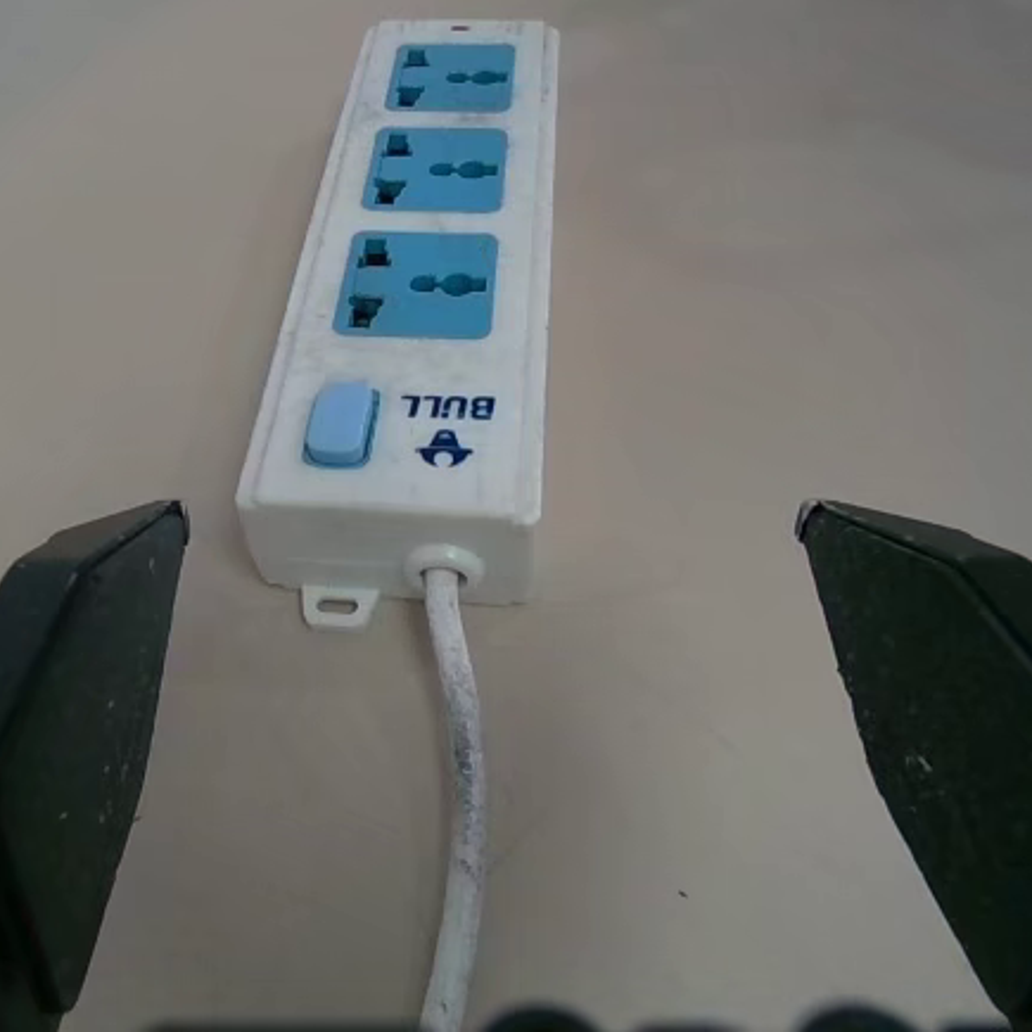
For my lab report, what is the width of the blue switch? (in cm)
It measures about 1.2 cm.
